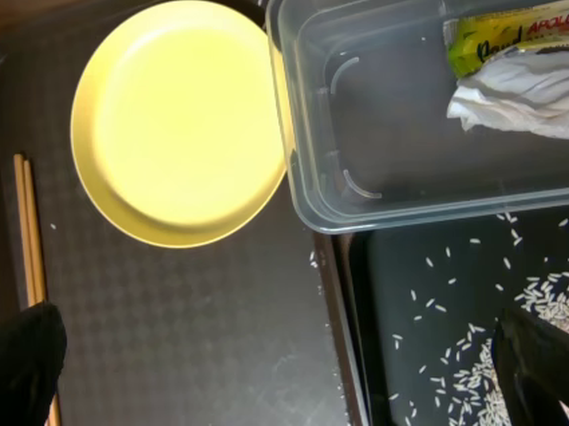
Before grasping the plate at column 177, row 149, does the gripper need to go left? Reply YES or NO. -> YES
How far in front of the tool tip does the plate at column 177, row 149 sit along the gripper's axis, ignoring sideways offset? In cm, please. Reply in plain English. -> The axial distance from the jaws to the plate at column 177, row 149 is 25.3 centimeters.
